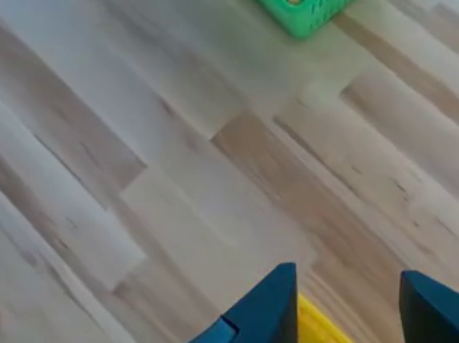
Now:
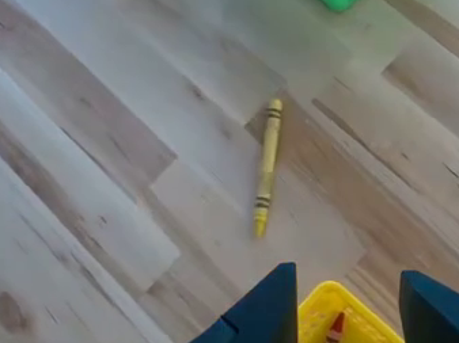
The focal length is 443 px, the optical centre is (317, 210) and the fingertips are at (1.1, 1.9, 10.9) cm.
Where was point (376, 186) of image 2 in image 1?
[330, 197]
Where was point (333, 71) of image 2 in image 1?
[293, 92]
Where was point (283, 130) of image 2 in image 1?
[245, 144]
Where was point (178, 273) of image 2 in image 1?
[142, 274]
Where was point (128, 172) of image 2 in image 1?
[99, 180]
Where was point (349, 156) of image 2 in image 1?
[306, 169]
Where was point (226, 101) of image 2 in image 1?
[193, 116]
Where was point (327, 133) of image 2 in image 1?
[286, 148]
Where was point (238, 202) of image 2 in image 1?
[201, 209]
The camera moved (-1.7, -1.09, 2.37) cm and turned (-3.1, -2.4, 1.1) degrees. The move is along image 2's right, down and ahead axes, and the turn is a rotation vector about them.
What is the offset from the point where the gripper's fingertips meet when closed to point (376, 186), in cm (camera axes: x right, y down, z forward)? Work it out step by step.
Match in image 1: (330, 197)
Lens distortion: small
With the camera's turn undone = (330, 197) rotated by (3.1, 2.4, -1.1) degrees = (348, 172)
Parallax in x = 348 − 376 = -28 px
Pixels from centre = 348 − 317 = 31 px
Depth = (focal length × move right − pixels from centre × move ahead) / parallax = (443 × (-1.7) − 31 × 2.37) / (-28) = (-753.1 − 73.47) / (-28) = -826.57 / (-28) = 29.5 cm
Right of the camera = (x − centre x) × depth / focal length = (376 − 317) × 29.5 / 443 = 3.9 cm
Down from the camera = (y − centre y) × depth / focal length = (186 − 210) × 29.5 / 443 = -1.6 cm
From the fingertips = (right, down, depth) − fingertips = (3.9, -1.6, 29.5) − (1.1, 1.9, 10.9) = (2.8, -3.5, 18.6) cm
Would the fingertips close on that exact spot? no
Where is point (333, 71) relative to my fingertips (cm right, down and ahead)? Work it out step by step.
Match in image 1: (293, 92)
Lens distortion: small
With the camera's turn undone = (293, 92) rotated by (3.1, 2.4, -1.1) degrees = (309, 66)
Parallax in x = 309 − 333 = -24 px
Pixels from centre = 309 − 317 = -8 px
Depth = (focal length × move right − pixels from centre × move ahead) / parallax = (443 × (-1.7) − (-8) × 2.37) / (-24) = (-753.1 − (-18.96)) / (-24) = -734.14 / (-24) = 30.6 cm
Right of the camera = (x − centre x) × depth / focal length = (333 − 317) × 30.6 / 443 = 1.1 cm
Down from the camera = (y − centre y) × depth / focal length = (71 − 210) × 30.6 / 443 = -9.6 cm
From the fingertips = (right, down, depth) − fingertips = (1.1, -9.6, 30.6) − (1.1, 1.9, 10.9) = (0.0, -11.5, 19.7) cm
Would the fingertips close on that exact spot? no
